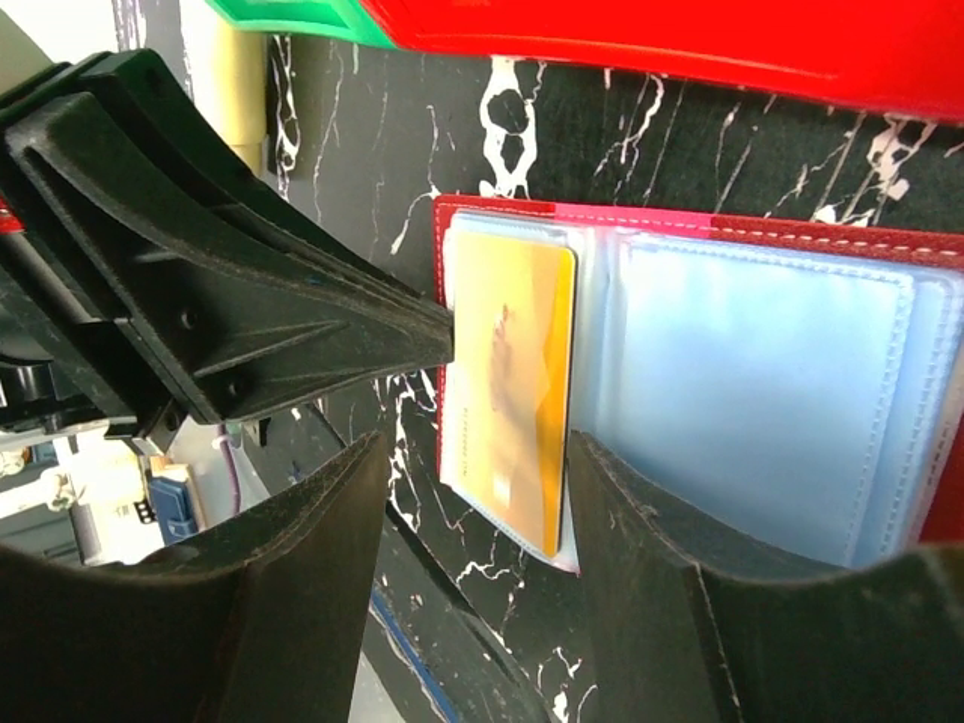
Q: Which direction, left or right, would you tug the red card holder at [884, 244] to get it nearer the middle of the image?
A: left
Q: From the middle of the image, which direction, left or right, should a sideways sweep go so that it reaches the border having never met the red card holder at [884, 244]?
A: left
